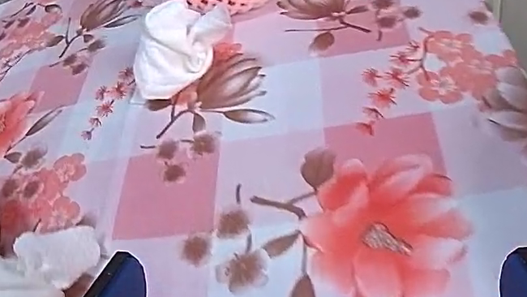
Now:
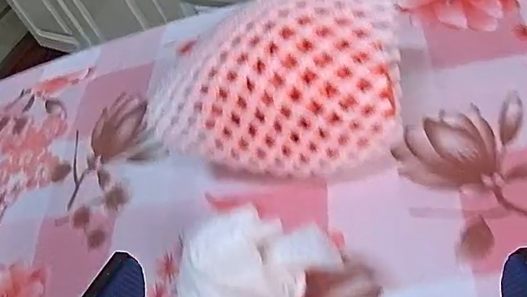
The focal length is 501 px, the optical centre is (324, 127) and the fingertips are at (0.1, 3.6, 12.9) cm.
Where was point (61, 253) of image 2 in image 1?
[51, 82]
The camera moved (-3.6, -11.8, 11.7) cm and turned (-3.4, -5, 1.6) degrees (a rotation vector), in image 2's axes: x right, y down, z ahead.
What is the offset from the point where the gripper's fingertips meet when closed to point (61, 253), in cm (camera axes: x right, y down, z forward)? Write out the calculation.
Match in image 1: (51, 82)
Lens distortion: too large to triangulate
Depth by eye ≈ 23.8 cm
Right of the camera ≈ -14.3 cm
Down from the camera ≈ 6.8 cm
From the fingertips = (right, down, depth) - fingertips = (-14.3, 6.8, 23.8) - (0.1, 3.6, 12.9) = (-14.4, 3.2, 10.9) cm
Between the fingers? no
